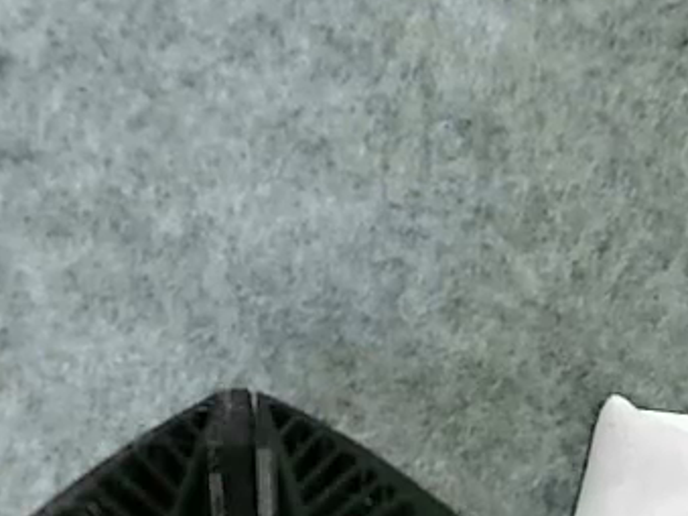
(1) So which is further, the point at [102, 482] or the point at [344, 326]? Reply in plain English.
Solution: Between the point at [102, 482] and the point at [344, 326], the object deeper in the scene is the point at [344, 326].
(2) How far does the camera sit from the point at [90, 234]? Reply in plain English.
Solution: The distance from the camera to the point at [90, 234] is 13.9 centimetres.
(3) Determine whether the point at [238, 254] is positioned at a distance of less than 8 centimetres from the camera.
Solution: Nope.
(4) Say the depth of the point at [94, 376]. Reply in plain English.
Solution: The point at [94, 376] appears at a camera distance of 14.0 centimetres.
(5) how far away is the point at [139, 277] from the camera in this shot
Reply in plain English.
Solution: The point at [139, 277] appears at a camera distance of 14.0 centimetres.
